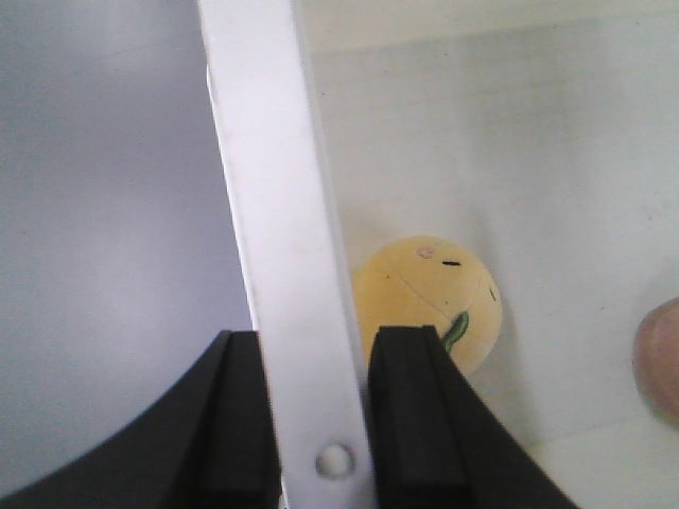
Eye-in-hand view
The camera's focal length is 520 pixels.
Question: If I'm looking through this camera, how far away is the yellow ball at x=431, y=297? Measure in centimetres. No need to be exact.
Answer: Maybe 23 centimetres.

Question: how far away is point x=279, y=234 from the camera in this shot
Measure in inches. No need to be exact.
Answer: Looks like 3 inches.

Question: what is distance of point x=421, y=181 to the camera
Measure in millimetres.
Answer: It's about 321 millimetres away.

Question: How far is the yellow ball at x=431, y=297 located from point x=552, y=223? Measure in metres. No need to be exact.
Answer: The distance is about 0.14 metres.

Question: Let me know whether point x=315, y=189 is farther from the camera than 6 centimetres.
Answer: Yes.

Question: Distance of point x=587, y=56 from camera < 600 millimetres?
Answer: Yes.

